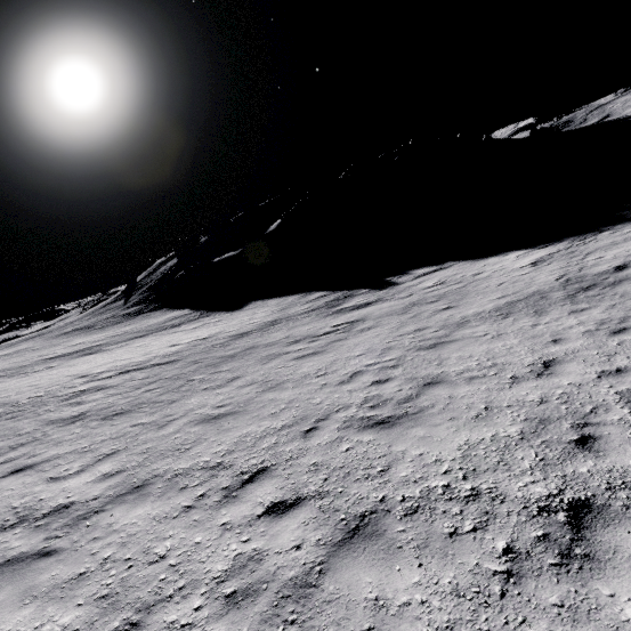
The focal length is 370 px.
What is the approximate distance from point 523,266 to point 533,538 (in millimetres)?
15511

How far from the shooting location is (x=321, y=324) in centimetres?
1652

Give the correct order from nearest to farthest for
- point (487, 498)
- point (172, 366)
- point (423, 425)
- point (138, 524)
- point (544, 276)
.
point (487, 498) → point (138, 524) → point (423, 425) → point (544, 276) → point (172, 366)

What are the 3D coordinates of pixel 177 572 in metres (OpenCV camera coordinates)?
(-1.57, 2.91, 4.24)

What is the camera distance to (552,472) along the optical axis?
441 cm

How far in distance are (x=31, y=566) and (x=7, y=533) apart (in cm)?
144

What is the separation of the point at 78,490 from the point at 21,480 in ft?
6.90

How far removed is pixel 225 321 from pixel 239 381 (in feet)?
51.2

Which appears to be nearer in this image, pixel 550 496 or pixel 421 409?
pixel 550 496

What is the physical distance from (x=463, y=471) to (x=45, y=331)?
80.3m

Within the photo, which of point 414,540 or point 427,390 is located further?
point 427,390

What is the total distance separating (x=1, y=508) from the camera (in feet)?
22.0

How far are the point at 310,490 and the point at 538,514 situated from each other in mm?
2678

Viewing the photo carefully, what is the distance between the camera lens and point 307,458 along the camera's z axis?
5980 millimetres

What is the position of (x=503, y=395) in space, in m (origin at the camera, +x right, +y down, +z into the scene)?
(3.26, 1.38, 6.50)

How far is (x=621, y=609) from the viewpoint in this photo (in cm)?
290

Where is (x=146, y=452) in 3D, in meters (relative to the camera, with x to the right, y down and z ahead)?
(-3.51, 2.84, 7.62)

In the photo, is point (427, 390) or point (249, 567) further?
point (427, 390)

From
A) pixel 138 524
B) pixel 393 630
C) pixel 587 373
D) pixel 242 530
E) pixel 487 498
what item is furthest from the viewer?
pixel 587 373

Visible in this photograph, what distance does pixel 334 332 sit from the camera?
47.8ft

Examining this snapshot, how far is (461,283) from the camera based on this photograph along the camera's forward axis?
17.1 meters

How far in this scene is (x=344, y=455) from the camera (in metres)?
5.80

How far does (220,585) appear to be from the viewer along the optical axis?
3922 mm
